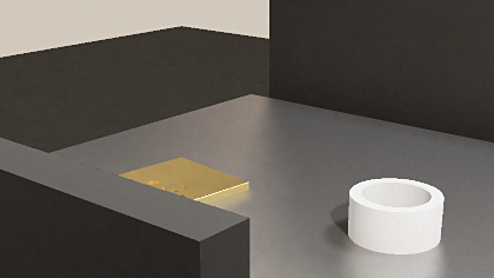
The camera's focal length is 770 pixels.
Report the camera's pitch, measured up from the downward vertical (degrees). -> roughly 73 degrees
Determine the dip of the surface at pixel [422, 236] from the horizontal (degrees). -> roughly 90 degrees
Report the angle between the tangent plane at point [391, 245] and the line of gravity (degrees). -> roughly 0 degrees
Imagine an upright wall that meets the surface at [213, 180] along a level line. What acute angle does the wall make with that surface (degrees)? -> roughly 90 degrees
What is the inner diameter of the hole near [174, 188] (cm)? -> roughly 3.0cm
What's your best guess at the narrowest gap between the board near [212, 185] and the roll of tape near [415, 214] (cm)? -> roughly 16.5cm
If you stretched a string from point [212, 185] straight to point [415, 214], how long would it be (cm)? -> roughly 28.7cm
